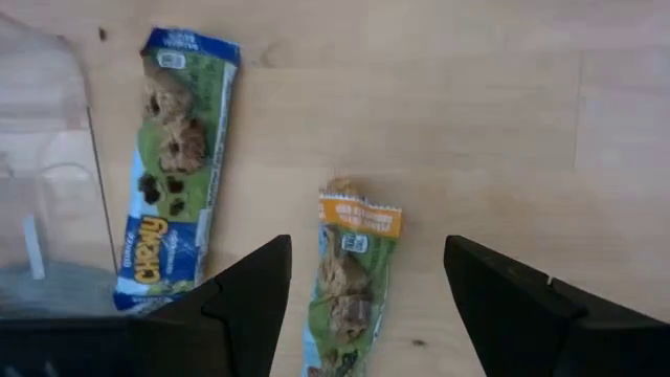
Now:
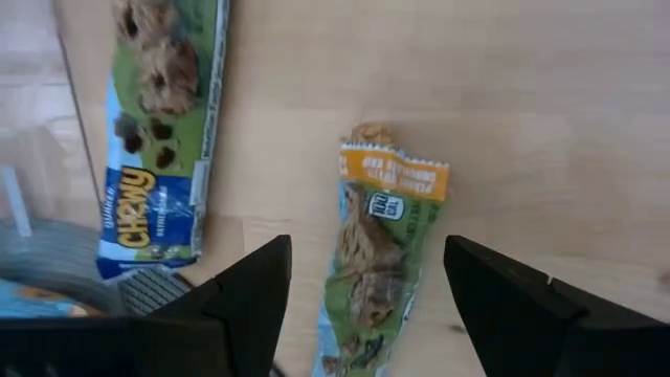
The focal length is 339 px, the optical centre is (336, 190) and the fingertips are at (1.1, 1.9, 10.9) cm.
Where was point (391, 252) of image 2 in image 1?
[360, 279]
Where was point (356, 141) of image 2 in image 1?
[330, 192]
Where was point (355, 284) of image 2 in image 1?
[333, 306]
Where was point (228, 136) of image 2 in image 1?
[228, 189]
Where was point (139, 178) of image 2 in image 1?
[155, 224]
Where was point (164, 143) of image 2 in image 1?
[177, 196]
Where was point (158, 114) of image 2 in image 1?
[173, 173]
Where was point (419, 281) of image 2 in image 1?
[384, 302]
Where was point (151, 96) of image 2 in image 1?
[168, 159]
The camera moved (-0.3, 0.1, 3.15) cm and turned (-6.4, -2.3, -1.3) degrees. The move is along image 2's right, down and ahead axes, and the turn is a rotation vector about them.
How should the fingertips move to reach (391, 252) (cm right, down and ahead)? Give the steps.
In image 1: (360, 279)
Lens distortion: small
Without the rotation = (360, 279) rotated by (6.4, 2.3, 1.3) degrees = (371, 240)
Parallax in x = 371 - 391 = -20 px
Pixels from centre = 371 - 336 = 35 px
Depth = (focal length * move right - pixels from centre * move ahead) / parallax = (339 * (-0.3) - 35 * 3.15) / (-20) = (-101.7 - 110.25) / (-20) = -211.95 / (-20) = 10.6 cm
Right of the camera = (x - centre x) * depth / focal length = (391 - 336) * 10.6 / 339 = 1.7 cm
Down from the camera = (y - centre y) * depth / focal length = (252 - 190) * 10.6 / 339 = 1.9 cm
Offset = (right, down, depth) - fingertips = (1.7, 1.9, 10.6) - (1.1, 1.9, 10.9) = (0.6, 0.0, -0.3) cm
Between the fingers? yes
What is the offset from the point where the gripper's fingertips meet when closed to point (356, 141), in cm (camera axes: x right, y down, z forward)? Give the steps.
In image 1: (330, 192)
Lens distortion: small
Without the rotation = (330, 192) rotated by (6.4, 2.3, 1.3) degrees = (344, 154)
Parallax in y = 154 - 141 = 13 px
Pixels from centre = 154 - 190 = -36 px
Depth = (focal length * move down - pixels from centre * move ahead) / parallax = (339 * 0.1 - (-36) * 3.15) / 13 = (33.9 - (-113.4)) / 13 = 147.3 / 13 = 11.3 cm
Right of the camera = (x - centre x) * depth / focal length = (356 - 336) * 11.3 / 339 = 0.7 cm
Down from the camera = (y - centre y) * depth / focal length = (141 - 190) * 11.3 / 339 = -1.6 cm
Offset = (right, down, depth) - fingertips = (0.7, -1.6, 11.3) - (1.1, 1.9, 10.9) = (-0.4, -3.5, 0.4) cm
Between the fingers? no
